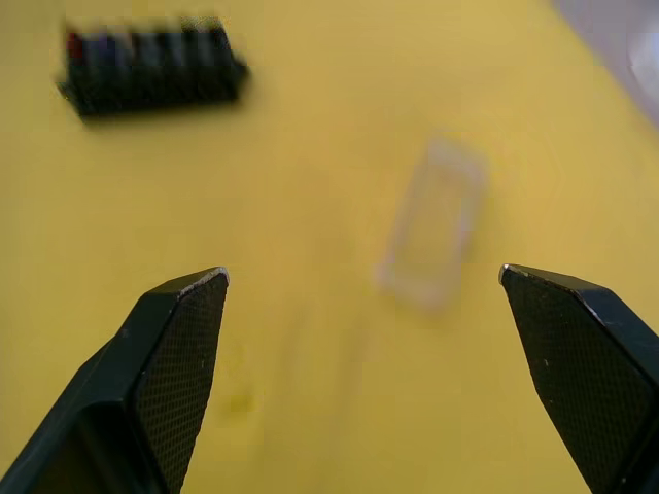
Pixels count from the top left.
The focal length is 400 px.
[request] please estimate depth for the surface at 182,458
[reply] 71 millimeters.
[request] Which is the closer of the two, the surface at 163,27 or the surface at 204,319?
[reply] The surface at 204,319.
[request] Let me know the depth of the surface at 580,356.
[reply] 71 millimeters.
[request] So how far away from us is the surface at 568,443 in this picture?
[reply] 74 millimeters.
